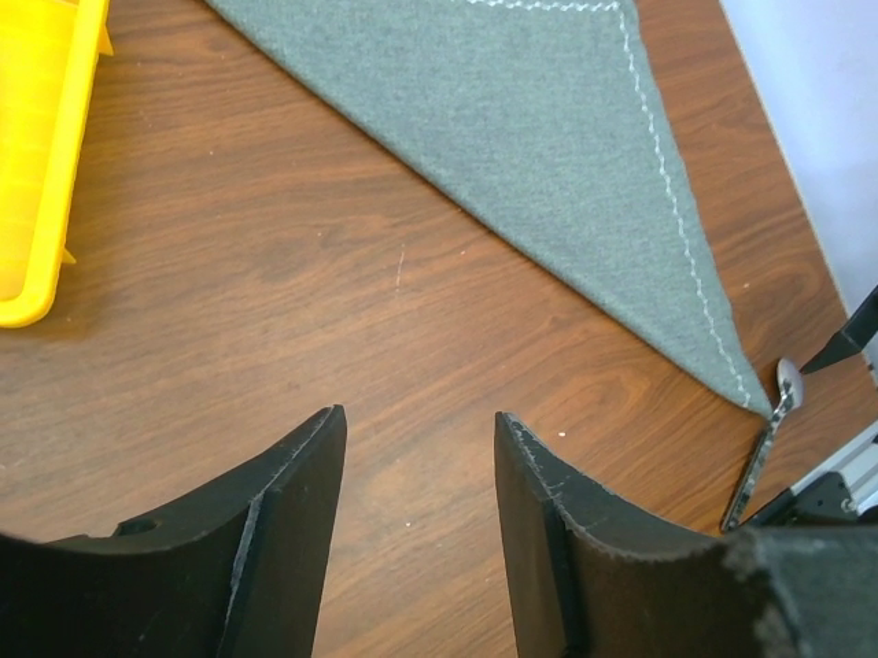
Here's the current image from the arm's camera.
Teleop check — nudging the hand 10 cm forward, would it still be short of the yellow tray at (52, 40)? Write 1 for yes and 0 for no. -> 1
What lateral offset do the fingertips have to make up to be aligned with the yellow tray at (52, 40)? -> It's 25 cm to the left.
